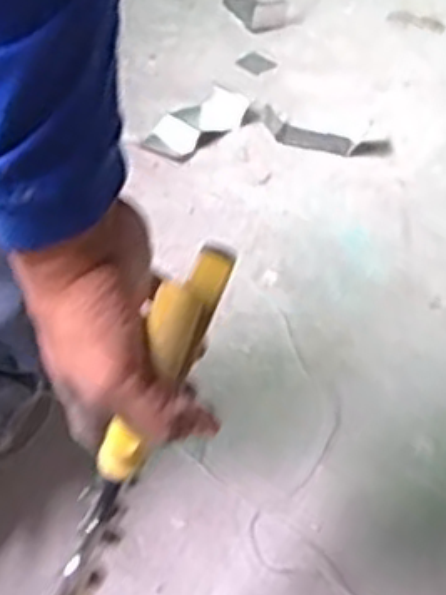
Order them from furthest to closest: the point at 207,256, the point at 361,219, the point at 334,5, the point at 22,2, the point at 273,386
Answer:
the point at 334,5
the point at 361,219
the point at 273,386
the point at 207,256
the point at 22,2

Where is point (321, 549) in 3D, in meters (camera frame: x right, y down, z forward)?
(0.065, 0.166, 0.686)

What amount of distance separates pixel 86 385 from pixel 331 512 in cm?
31.6

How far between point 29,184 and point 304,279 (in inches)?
19.70

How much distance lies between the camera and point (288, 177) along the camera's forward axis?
975mm

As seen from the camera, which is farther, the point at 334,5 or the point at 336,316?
the point at 334,5

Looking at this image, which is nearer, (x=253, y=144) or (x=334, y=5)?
(x=253, y=144)

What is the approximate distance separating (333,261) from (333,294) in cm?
4.2

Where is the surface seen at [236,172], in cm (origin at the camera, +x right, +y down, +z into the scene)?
(1.2, -11.9, 97.3)

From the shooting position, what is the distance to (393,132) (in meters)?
1.02

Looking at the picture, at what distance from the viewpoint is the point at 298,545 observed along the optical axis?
68.7 centimetres

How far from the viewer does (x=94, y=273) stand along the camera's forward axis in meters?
0.44

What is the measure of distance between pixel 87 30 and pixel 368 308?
52.5 cm

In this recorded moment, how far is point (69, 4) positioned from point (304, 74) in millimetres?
769

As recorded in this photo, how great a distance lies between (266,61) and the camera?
3.634 feet

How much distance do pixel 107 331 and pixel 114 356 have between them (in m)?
0.01

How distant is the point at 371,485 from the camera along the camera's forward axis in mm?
725

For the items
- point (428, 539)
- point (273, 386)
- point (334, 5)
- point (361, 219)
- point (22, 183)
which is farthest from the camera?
point (334, 5)

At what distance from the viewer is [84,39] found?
0.37m

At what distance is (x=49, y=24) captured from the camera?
0.35m

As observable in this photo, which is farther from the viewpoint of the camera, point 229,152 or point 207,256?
point 229,152

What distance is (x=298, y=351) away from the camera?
2.647ft

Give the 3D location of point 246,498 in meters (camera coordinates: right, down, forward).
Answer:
(0.016, 0.139, 0.714)
